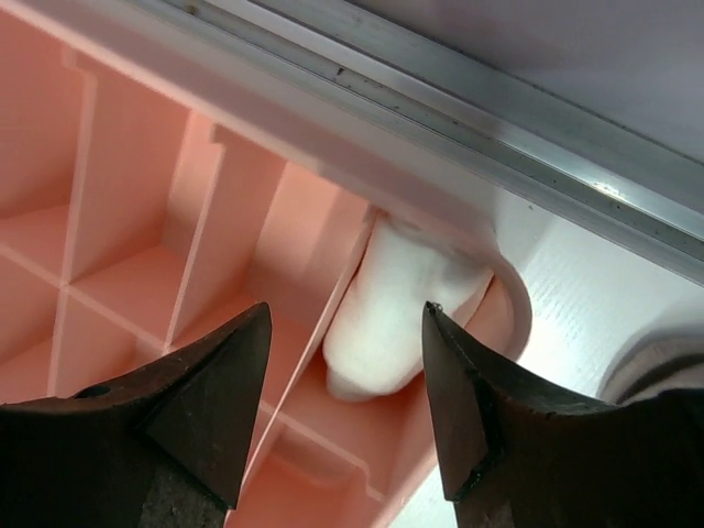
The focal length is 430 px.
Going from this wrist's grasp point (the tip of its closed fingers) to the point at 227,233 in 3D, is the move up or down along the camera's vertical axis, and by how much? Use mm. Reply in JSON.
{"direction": "up", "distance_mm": 32}

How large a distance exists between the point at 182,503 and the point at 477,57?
0.730 ft

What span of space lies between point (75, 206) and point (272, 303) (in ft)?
0.36

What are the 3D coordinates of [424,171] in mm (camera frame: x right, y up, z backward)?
(30, 44, -209)

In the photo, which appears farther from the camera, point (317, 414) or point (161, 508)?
point (317, 414)

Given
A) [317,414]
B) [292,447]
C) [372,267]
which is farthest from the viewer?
[292,447]

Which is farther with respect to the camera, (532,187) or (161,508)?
(532,187)

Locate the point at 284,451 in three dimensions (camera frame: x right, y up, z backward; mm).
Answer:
(-52, -128, -289)

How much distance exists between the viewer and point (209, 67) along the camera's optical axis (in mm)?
216

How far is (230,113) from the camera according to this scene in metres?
0.14

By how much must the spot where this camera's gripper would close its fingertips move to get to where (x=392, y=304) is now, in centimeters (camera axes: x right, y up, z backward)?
(1.8, 0.1, -2.7)

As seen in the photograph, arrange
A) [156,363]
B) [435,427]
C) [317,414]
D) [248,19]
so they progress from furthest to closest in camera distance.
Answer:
[248,19], [317,414], [435,427], [156,363]

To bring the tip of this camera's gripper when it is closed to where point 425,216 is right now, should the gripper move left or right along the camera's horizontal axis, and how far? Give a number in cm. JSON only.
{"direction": "right", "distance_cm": 2.5}

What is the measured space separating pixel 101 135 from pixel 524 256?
7.93 inches

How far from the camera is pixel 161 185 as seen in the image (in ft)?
0.79

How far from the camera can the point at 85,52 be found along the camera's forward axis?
0.470ft

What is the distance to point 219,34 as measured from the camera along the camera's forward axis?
0.23 metres

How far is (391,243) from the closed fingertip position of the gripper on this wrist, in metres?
0.03

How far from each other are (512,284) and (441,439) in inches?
1.95

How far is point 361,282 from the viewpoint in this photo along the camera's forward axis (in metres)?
0.18

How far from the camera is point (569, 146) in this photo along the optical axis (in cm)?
20.8

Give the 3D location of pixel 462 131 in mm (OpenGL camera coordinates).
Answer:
(50, 64, -212)

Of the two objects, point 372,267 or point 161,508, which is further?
point 372,267

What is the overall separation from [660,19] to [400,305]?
17.3cm

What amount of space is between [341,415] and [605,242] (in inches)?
5.75

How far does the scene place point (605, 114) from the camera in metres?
0.21

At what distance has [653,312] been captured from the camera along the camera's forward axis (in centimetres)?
19.8
